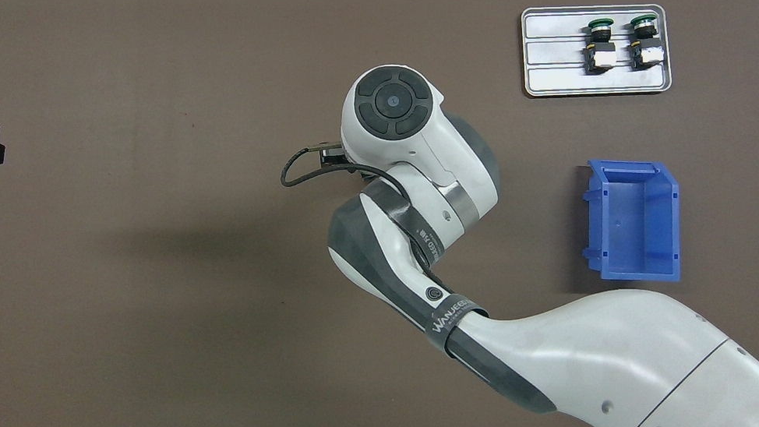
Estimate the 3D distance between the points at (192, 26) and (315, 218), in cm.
37.5
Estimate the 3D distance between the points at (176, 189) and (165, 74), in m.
0.189
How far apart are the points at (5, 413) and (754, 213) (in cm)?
120.4
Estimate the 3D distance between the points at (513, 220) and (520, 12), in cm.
34.2
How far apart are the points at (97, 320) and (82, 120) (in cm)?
31.6
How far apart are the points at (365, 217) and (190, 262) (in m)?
0.462
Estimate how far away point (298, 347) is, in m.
0.836
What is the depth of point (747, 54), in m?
0.876
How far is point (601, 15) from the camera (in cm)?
87.2
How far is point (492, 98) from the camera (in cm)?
87.1
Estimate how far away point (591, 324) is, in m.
0.381
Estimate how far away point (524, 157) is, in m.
0.856
